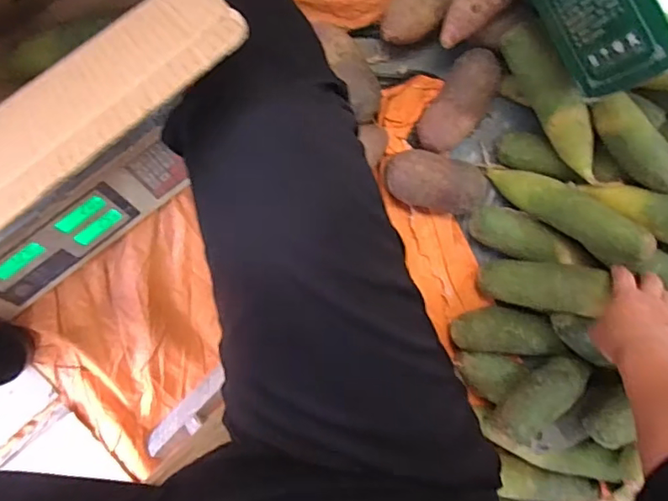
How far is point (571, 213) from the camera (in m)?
0.623
